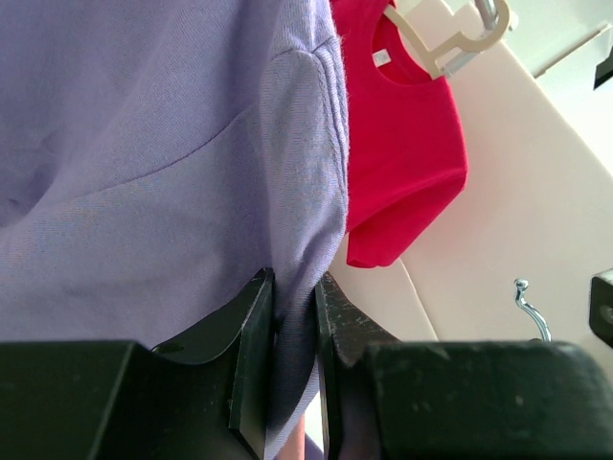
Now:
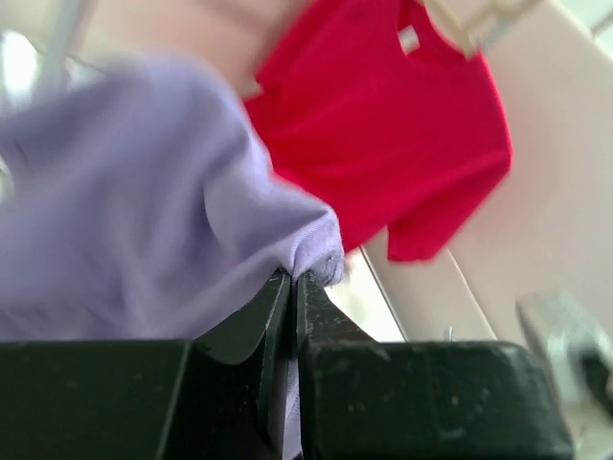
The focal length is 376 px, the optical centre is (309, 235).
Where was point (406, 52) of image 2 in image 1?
[378, 67]
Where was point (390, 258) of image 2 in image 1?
[349, 262]
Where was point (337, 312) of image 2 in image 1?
on the gripper
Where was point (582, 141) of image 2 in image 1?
[523, 167]
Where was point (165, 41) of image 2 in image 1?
hidden
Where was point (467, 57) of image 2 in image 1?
[433, 79]
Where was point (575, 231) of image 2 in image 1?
[514, 247]
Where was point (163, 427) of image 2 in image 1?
on the gripper
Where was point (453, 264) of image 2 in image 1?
[404, 272]
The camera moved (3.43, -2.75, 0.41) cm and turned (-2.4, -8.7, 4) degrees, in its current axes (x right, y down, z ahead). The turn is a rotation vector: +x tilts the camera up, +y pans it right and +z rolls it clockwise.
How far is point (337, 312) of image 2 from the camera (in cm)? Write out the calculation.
In image 1: it moves with the camera, so can't triangulate
Depth ≈ 9.6 cm
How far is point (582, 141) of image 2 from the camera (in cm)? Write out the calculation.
In image 1: (523, 167)
Lens distortion: small
Corrected for the turn = (523, 167) rotated by (2.4, 8.7, -4) degrees = (602, 124)
Parallax in x = 602 − 582 = 20 px
Pixels from centre = 602 − 309 = 293 px
Depth = (focal length × move right − pixels from centre × move ahead) / parallax = (376 × 3.43 − 293 × 0.41) / 20 = (1289.68 − 120.13) / 20 = 1169.55 / 20 = 58.5 cm
